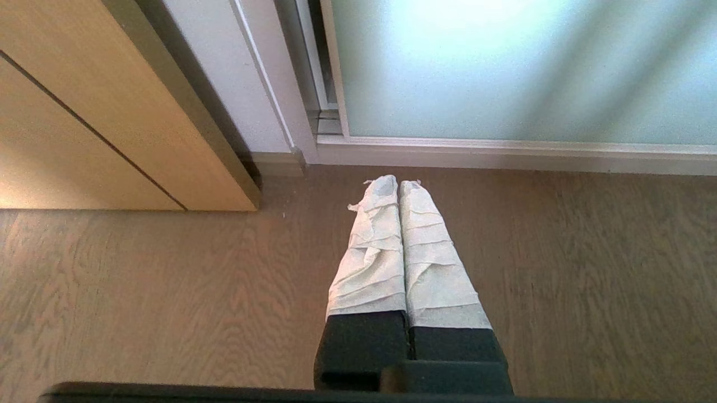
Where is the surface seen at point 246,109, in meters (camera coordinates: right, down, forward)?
(-0.200, -0.175, 0.636)

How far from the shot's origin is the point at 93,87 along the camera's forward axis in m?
0.424

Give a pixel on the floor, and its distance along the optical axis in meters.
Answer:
(168,291), 0.739 meters

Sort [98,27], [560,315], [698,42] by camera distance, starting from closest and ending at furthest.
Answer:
[98,27] → [698,42] → [560,315]

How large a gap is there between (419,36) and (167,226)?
64.8cm

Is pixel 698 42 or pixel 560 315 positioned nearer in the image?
pixel 698 42

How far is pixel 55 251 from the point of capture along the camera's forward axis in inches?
31.16

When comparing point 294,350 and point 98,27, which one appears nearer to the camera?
point 98,27

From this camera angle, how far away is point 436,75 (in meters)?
0.591

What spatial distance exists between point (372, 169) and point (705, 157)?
0.674m

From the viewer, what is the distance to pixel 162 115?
0.472m

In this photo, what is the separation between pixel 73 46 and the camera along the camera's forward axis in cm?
37.0

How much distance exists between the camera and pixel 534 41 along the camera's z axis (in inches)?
20.39

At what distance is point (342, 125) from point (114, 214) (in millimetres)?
559

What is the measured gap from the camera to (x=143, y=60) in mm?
385

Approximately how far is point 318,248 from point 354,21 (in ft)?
1.425

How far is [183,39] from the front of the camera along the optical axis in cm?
49.5

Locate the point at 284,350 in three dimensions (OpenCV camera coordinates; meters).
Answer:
(-0.141, 0.267, 0.680)
